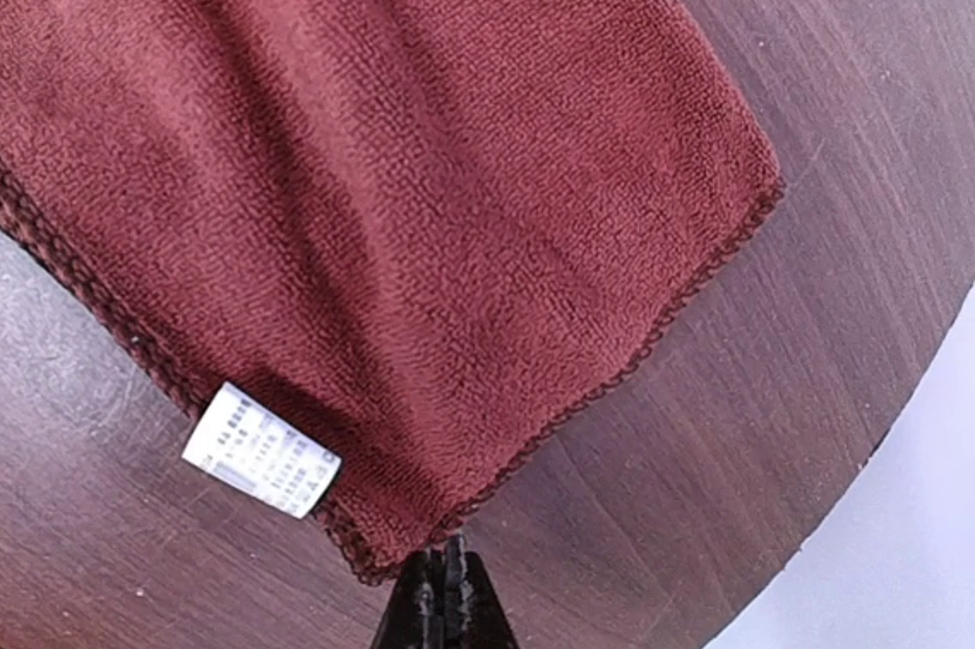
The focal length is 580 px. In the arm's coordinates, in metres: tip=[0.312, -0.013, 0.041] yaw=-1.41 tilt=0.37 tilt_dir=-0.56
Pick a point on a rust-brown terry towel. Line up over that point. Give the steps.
Rust-brown terry towel: pixel (376, 141)
Going straight down, the gripper lands at: (414, 507)
Gap right in the image: about -0.005 m
Gap up in the image: about 0.075 m
Image right, in the arm's axes = (cos(yaw), sin(yaw)) = (cos(-1.41), sin(-1.41)) = (0.160, -0.987)
Image up, in the arm's axes = (-sin(yaw), cos(yaw)) = (0.987, 0.160)
Move = gap right * image right + gap up * image up = -0.005 * (0.160, -0.987) + 0.075 * (0.987, 0.160) = (0.073, 0.017) m
Target = tip + move = (0.312, -0.013) + (0.073, 0.017) = (0.385, 0.004) m
Distance to move = sqrt(0.073^2 + 0.017^2) = 0.075 m
Already lined up (within 0.02 m)? 0.075 >= 0.02, so no
